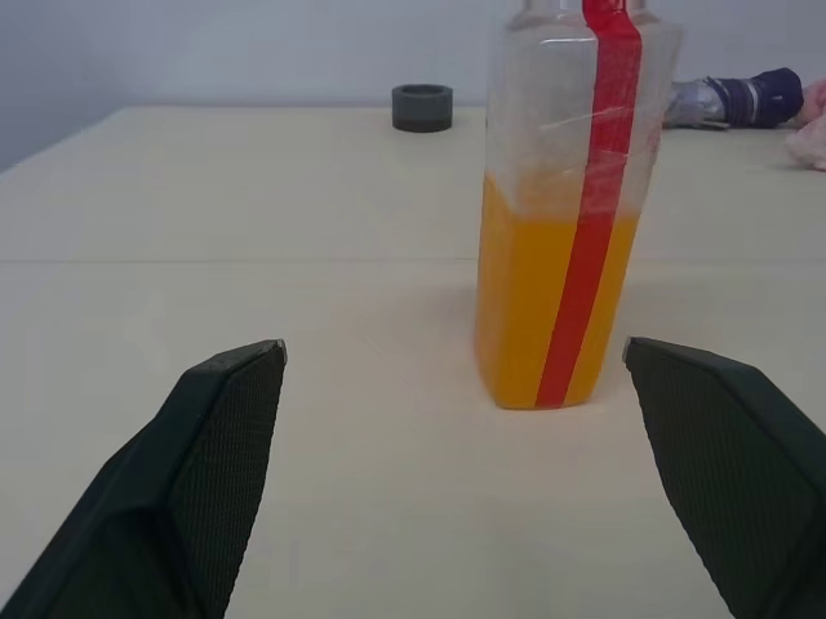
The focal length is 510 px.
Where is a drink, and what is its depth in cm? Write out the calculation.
Pixel: (542, 311)
Edge pixels: (483, 185), (639, 218)
Size in pixels = √((639 − 483)² + (218 − 185)²) = 159 px
Physical size ≈ 5.3 cm
Distance = focal length × physical size ÷ size in pixels = 510 × 5.3 ÷ 159 = 17.0 cm
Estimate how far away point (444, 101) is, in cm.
52.3
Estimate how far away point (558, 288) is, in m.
0.17
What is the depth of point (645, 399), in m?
0.10
